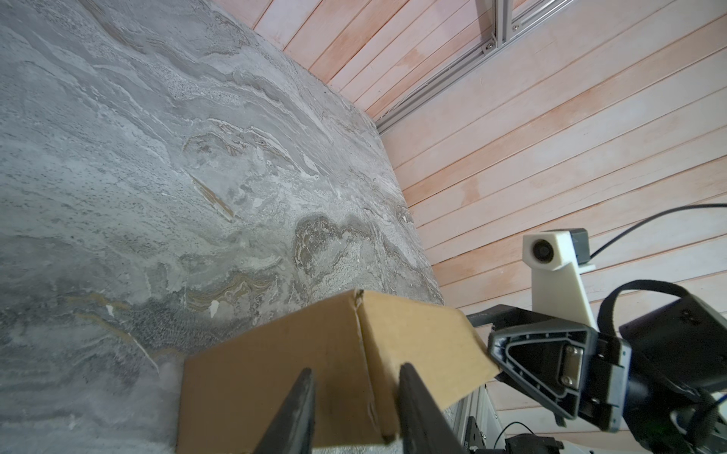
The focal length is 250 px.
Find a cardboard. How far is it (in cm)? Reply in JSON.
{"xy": [359, 333], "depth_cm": 9.9}
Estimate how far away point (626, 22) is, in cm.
54.8
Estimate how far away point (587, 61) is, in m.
0.58
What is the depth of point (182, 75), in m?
0.26
